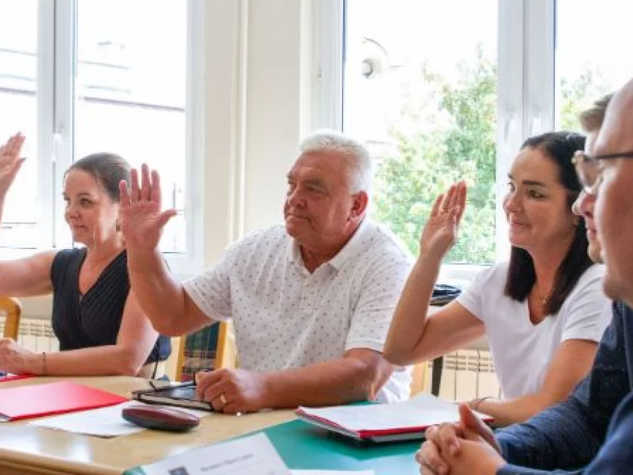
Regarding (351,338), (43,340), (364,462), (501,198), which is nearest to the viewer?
(364,462)

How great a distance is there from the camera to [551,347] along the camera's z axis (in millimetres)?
2053

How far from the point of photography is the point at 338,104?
3804 mm

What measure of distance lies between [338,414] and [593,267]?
0.74m

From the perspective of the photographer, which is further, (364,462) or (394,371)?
(394,371)

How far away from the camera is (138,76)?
14.2 feet

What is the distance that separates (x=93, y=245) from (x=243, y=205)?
1.04 m

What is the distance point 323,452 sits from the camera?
1529 mm

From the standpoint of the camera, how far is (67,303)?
9.21 feet

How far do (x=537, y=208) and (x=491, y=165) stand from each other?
1.47 meters

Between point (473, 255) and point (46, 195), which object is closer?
point (473, 255)

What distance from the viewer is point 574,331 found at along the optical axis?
1929 mm

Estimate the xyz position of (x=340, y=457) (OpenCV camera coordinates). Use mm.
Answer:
(38, 356, 1503)

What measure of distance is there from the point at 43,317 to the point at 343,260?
2.30 meters

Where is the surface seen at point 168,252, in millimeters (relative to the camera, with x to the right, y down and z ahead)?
(-677, 71, 4256)

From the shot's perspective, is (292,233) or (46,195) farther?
(46,195)

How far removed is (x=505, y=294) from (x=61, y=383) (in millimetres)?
1056

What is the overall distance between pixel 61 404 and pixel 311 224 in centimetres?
81

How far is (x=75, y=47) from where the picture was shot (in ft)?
14.8

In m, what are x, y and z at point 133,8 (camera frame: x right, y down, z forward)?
(-0.85, -1.07, 4.36)

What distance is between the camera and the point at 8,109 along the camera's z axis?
470 centimetres

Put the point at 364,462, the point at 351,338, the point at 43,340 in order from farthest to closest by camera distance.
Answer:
the point at 43,340 → the point at 351,338 → the point at 364,462

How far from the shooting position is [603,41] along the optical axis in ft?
10.9
